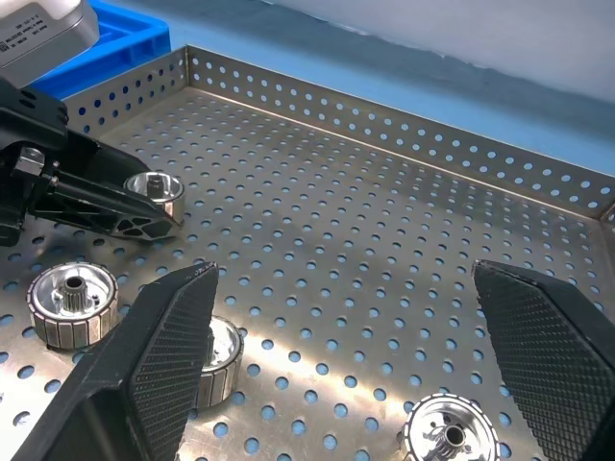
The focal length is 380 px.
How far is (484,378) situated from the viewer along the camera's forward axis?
236mm

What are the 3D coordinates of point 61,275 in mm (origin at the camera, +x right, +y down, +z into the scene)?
(-130, 26, 204)

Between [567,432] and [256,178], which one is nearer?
[567,432]

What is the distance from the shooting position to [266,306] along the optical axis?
0.253 meters

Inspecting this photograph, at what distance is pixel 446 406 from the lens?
0.179 meters

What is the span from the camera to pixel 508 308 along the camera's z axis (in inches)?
3.44

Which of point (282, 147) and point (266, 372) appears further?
point (282, 147)

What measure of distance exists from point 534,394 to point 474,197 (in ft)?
1.060

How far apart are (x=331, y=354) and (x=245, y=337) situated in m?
0.054

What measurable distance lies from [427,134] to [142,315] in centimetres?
37.1

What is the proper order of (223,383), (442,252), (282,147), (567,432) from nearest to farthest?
(567,432)
(223,383)
(442,252)
(282,147)

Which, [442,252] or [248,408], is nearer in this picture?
[248,408]

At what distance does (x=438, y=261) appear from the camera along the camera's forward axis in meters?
0.307

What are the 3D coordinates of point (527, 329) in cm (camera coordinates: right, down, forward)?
(4.7, 2.1, 7.9)

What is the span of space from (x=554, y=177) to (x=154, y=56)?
0.423 m

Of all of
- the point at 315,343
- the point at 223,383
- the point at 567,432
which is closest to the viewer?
the point at 567,432

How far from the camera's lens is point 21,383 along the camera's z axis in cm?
19.3

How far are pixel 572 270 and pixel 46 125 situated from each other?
38.3 centimetres

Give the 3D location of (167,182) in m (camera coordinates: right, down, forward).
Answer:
(-0.096, -0.033, 0.271)

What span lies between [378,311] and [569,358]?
0.657 ft

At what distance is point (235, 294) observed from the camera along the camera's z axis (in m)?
0.256

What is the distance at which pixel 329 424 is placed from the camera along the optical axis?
0.675 feet

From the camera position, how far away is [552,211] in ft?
1.209
